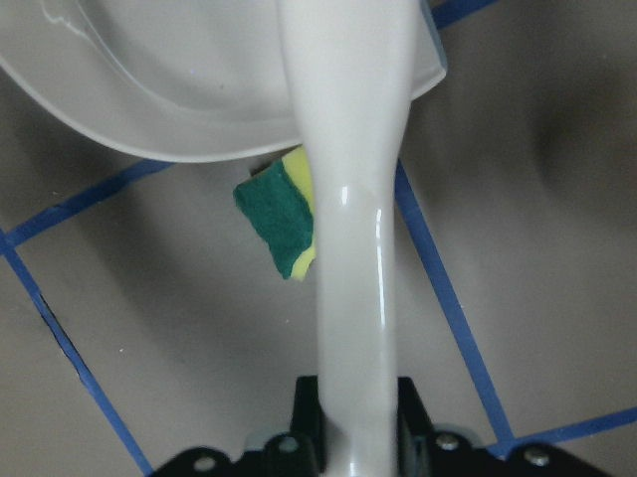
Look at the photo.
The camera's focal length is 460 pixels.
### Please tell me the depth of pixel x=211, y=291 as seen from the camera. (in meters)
roughly 0.275 m

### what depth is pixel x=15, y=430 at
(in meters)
roughly 0.335 m

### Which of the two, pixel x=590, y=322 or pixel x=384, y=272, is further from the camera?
pixel x=590, y=322

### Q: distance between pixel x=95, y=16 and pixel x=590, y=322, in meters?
roughly 0.305 m

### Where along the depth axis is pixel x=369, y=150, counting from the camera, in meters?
roughly 0.126 m

